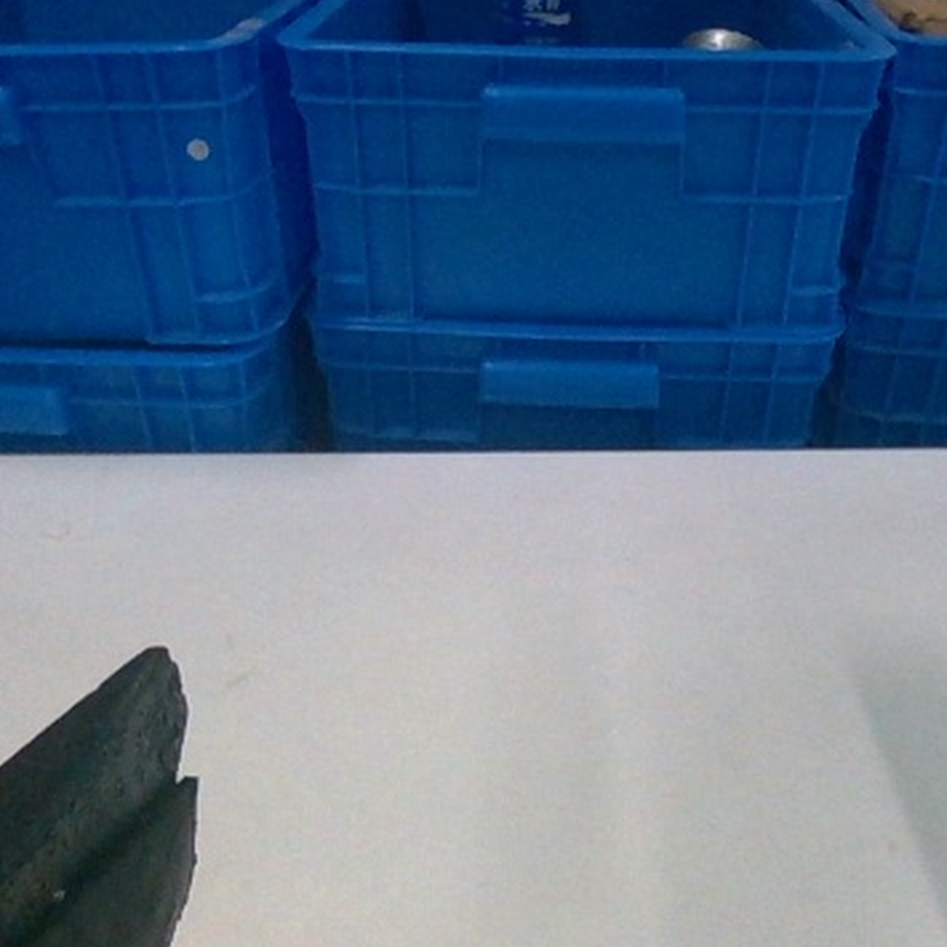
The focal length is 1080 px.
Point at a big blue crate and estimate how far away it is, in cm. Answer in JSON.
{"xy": [625, 177], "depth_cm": 57.5}
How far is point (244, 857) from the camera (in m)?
0.376
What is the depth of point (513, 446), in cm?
66.2
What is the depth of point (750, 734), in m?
0.426
